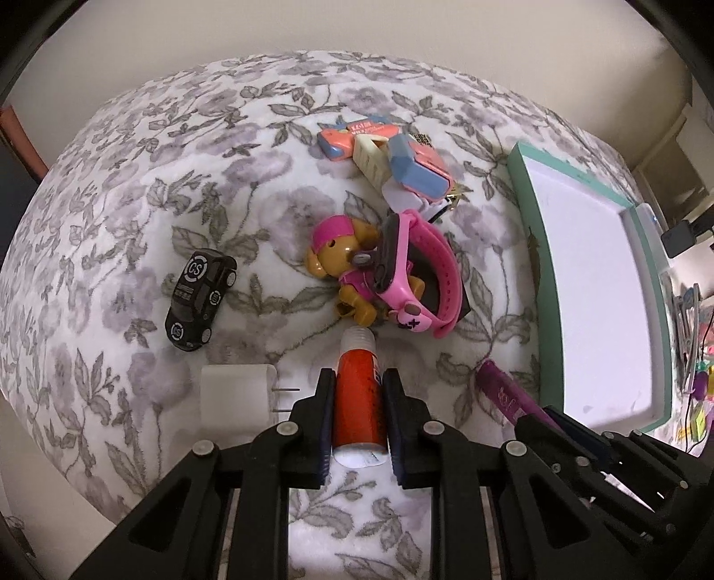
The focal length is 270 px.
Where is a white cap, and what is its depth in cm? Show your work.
Pixel: (359, 341)
Opposite edges: (340, 340), (374, 340)
Apparent span = 374 − 340 = 34 px
Real span ≈ 1.7 cm
Distance from the camera = focal length × real span / apparent span = 270 × 1.7 / 34 = 13.5 cm
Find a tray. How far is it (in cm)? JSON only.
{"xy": [539, 276], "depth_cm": 18.3}
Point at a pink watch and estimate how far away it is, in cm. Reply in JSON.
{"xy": [415, 277], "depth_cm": 14.2}
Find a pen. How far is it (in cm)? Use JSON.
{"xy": [508, 391], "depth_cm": 13.6}
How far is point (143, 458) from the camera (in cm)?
13.5
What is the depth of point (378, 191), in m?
0.207
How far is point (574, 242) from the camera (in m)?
0.209
